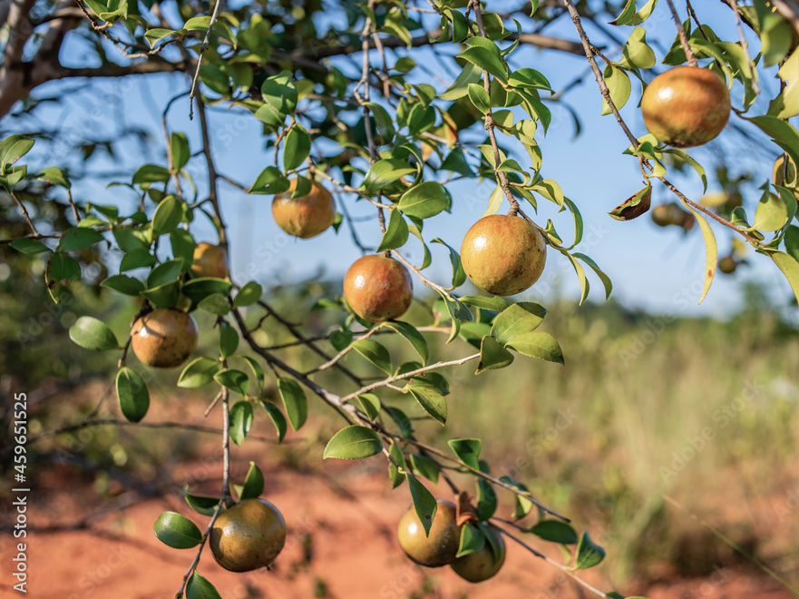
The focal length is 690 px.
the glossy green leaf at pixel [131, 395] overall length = 5 centimetres.
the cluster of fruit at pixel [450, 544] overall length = 10 centimetres.
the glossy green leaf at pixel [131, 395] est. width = 3 centimetres.
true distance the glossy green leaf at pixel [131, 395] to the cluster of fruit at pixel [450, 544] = 32 centimetres.
